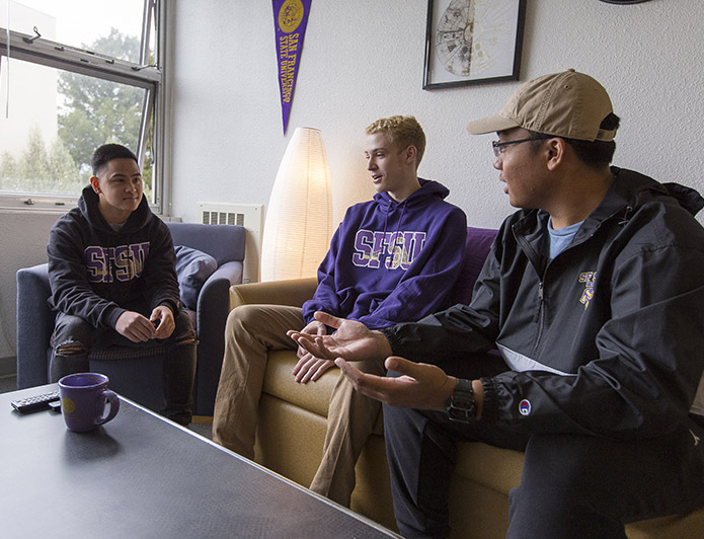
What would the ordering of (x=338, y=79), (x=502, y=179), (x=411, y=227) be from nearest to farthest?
(x=502, y=179) < (x=411, y=227) < (x=338, y=79)

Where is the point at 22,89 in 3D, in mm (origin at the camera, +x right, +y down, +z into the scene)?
(-1903, -1039, 2934)

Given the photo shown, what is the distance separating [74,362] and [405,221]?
1.30 metres

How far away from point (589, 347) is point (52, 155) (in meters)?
3.24

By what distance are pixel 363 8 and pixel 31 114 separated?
80.3 inches

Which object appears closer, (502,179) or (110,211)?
(502,179)

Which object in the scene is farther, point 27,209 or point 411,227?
point 27,209

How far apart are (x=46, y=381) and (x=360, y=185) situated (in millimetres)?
1640

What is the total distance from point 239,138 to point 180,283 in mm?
1200

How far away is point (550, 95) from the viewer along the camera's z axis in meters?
1.15

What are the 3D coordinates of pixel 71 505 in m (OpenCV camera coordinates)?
(-0.44, 0.37, 0.80)

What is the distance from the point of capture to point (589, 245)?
113cm

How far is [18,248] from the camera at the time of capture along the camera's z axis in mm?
2783

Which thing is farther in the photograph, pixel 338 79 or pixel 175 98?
pixel 175 98

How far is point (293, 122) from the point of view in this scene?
2.92 m

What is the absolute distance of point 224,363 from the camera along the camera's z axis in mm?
1744

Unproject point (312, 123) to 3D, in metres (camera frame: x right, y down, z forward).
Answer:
(-0.22, -0.81, 2.82)

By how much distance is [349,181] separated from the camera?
2.67 metres

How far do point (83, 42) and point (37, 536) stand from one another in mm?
3281

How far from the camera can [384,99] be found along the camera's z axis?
2484 mm

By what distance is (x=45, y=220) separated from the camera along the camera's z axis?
2.90 meters

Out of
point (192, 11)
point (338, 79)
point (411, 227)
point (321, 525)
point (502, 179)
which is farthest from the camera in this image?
point (192, 11)

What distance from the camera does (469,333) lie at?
4.50 ft
